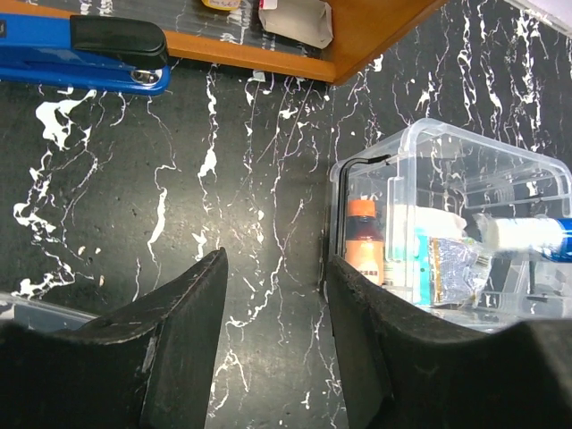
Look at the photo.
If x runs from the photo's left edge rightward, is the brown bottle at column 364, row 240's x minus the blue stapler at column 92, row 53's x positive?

yes

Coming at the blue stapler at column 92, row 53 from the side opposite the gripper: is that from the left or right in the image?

left

